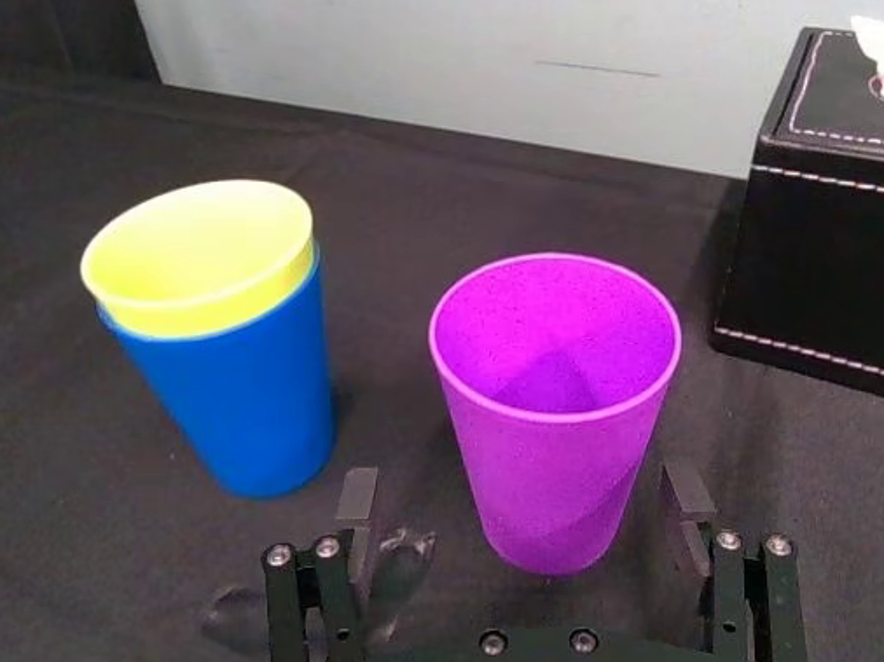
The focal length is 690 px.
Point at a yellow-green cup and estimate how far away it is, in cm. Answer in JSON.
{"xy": [200, 257], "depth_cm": 22.7}
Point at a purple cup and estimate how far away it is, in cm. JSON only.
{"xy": [552, 344], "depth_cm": 21.7}
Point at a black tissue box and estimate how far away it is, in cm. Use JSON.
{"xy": [879, 269], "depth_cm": 23.1}
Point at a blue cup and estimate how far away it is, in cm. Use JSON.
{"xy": [243, 388], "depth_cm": 19.4}
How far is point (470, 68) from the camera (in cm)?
72.7
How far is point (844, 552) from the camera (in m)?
0.209
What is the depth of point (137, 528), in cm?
22.7
